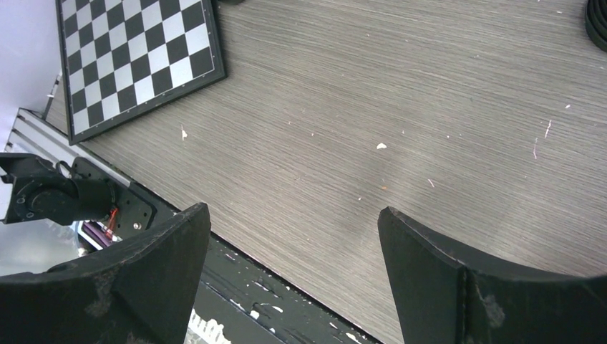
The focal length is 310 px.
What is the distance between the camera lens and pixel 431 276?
90 millimetres

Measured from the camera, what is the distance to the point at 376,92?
1.146ft

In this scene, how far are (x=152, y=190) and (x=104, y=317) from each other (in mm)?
433

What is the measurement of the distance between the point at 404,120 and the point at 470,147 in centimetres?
7.1

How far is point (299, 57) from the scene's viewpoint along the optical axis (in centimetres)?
38.8

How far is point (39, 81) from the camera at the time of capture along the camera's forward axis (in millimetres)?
597

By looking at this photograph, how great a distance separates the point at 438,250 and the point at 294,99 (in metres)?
0.321

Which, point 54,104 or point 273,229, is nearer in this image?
point 273,229

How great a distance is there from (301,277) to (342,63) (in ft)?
0.849

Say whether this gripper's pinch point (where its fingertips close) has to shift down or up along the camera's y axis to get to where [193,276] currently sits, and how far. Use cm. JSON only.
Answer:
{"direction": "down", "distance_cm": 2.3}

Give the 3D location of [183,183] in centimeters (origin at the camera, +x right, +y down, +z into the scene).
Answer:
(-16.6, 1.0, 44.3)

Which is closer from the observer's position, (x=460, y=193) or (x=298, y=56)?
(x=460, y=193)

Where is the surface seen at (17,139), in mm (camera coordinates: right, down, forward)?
(-551, -71, 598)

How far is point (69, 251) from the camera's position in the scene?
52.1 centimetres

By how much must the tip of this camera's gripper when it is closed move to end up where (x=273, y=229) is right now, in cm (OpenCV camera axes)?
(-2.9, 4.9, 23.6)

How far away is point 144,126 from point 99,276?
0.466 m

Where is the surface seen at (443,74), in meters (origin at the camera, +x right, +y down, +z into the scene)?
(0.152, -0.107, 0.325)

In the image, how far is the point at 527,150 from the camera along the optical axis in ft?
0.959

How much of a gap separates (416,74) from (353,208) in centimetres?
16.2

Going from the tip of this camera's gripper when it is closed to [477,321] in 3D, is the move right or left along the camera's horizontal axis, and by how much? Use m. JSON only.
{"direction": "right", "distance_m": 0.042}

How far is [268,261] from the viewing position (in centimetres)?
38.5

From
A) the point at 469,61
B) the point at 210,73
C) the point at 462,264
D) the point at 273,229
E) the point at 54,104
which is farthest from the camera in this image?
the point at 54,104

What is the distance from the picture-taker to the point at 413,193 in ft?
1.076

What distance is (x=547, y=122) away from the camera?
288 millimetres

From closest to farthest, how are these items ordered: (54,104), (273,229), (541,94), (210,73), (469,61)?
(541,94) < (469,61) < (273,229) < (210,73) < (54,104)

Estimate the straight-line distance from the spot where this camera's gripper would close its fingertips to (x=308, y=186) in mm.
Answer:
223
